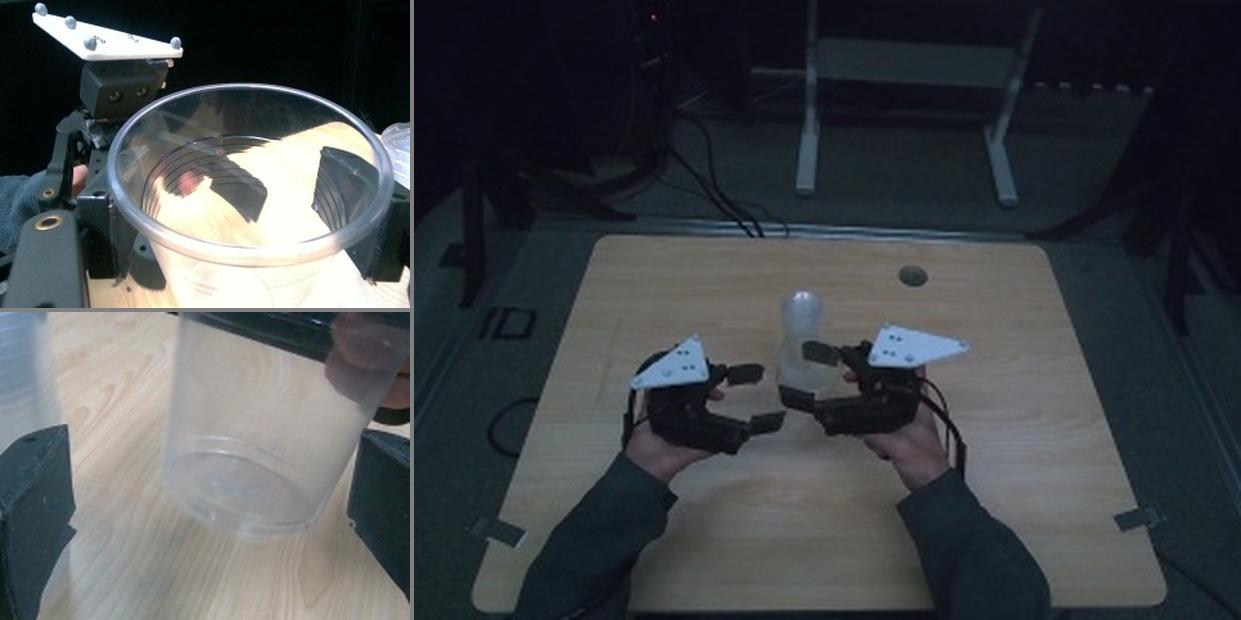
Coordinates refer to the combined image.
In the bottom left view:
please estimate depth for the cup at <266, 404>
[centimetres] Answer: 9.8
Which sits in front relative to the camera, the surface at <352, 419> or the surface at <122, 373>? Answer: surface at <352, 419>
Find the depth of the surface at <282, 347>. [centimetres] Answer: 9.0
what depth is the surface at <6, 313> at
[centimetres] Answer: 12.6
Of the two, the surface at <69, 575> and the surface at <338, 390>, which is closest to the camera? Answer: surface at <338, 390>
Find the distance between the surface at <331, 330> and the camera. [centimetres] Answer: 8.5
